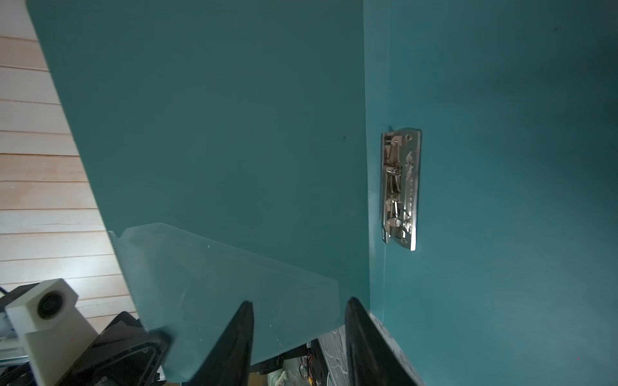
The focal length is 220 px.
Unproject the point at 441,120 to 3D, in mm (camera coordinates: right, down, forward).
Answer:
(79, -34, 115)

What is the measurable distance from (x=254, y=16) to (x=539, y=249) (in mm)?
177

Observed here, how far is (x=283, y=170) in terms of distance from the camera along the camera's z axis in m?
0.156

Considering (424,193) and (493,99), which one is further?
(424,193)

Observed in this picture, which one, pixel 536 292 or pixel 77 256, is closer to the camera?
pixel 536 292

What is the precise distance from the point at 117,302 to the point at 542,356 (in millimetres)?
947

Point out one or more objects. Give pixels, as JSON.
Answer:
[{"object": "clear pocket", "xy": [217, 284]}]

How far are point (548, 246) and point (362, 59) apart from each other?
0.420ft

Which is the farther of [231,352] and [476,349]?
[476,349]

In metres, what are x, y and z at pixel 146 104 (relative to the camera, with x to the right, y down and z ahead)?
(-0.083, -0.046, 0.123)

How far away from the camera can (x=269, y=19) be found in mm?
123

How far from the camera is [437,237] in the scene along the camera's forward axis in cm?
13.5

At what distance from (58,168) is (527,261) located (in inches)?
33.49

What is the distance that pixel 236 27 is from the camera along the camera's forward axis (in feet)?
0.400

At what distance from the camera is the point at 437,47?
0.355 feet

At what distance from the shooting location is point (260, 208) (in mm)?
162

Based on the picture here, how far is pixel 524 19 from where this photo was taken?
8.2cm

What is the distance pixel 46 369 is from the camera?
0.577 ft
